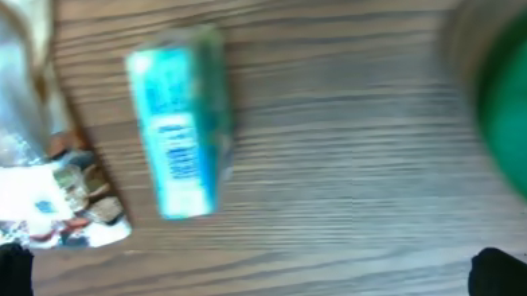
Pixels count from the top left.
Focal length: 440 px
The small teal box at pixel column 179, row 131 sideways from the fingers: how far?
Left 3.3 cm.

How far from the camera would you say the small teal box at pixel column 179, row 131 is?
About 17.4 cm.

